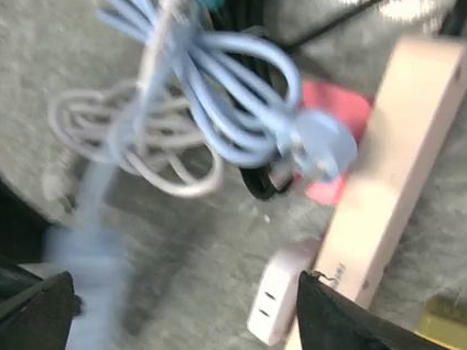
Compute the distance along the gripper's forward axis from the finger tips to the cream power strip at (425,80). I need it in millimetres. Approx. 94 mm.
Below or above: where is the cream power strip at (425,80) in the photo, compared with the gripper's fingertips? In the photo, the cream power strip at (425,80) is above the gripper's fingertips.
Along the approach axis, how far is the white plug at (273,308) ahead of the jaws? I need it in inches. 1.8 in from the fingertips.
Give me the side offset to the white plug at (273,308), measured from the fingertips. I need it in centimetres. It comes to 4.9 cm to the right.
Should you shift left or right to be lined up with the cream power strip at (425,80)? I'm going with right.
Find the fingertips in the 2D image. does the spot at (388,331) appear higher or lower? The spot at (388,331) is lower in the 2D image.
